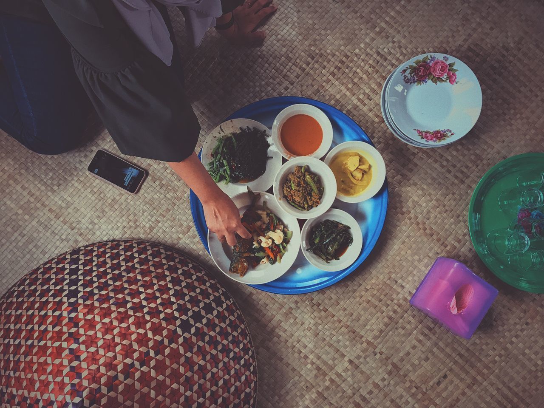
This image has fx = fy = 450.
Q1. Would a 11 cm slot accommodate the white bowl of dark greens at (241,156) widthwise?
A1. No

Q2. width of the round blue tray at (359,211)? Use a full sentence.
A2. The width of the round blue tray at (359,211) is 49 cm.

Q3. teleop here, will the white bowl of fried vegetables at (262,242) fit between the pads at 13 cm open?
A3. No

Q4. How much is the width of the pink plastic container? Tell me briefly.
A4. Measured across, the pink plastic container comes to 14 cm.

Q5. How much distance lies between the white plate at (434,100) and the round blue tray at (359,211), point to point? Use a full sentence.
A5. The Euclidean distance from the white plate at (434,100) to the round blue tray at (359,211) measures 33 cm.

